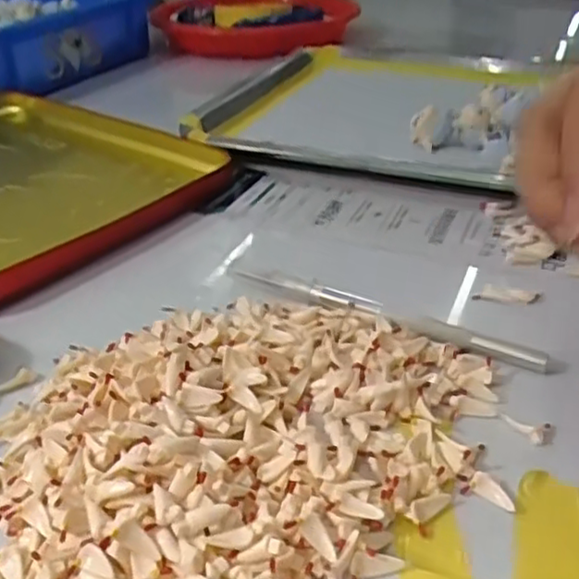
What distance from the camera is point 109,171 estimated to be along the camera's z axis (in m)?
0.433

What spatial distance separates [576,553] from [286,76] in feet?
1.794

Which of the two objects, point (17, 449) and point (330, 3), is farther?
point (330, 3)

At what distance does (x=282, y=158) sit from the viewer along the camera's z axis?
16.61 inches

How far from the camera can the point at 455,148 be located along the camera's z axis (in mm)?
440

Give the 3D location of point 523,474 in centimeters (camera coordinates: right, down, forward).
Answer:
(7.6, 6.0, 21.9)

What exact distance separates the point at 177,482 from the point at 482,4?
976 mm

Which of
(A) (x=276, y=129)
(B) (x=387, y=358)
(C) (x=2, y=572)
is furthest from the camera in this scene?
(A) (x=276, y=129)

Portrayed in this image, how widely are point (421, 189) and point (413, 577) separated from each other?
251mm

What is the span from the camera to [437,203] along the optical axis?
392 mm

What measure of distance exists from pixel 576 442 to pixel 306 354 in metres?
0.100

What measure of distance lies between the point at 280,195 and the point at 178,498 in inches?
9.19

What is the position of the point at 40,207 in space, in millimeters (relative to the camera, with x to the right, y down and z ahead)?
(-147, -48, 398)

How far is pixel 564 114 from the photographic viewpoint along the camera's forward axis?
19.7 cm

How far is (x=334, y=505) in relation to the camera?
0.200 m

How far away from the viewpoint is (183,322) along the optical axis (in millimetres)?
294

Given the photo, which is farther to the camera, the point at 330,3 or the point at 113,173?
the point at 330,3

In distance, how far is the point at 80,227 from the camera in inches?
14.34

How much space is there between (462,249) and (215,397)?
0.554ft

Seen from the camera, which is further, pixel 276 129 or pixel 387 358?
pixel 276 129

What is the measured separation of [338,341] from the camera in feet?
0.881

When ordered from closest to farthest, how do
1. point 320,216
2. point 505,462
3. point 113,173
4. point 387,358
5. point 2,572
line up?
1. point 2,572
2. point 505,462
3. point 387,358
4. point 320,216
5. point 113,173

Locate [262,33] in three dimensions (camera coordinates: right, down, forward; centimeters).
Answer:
(-2.6, -24.8, 65.5)
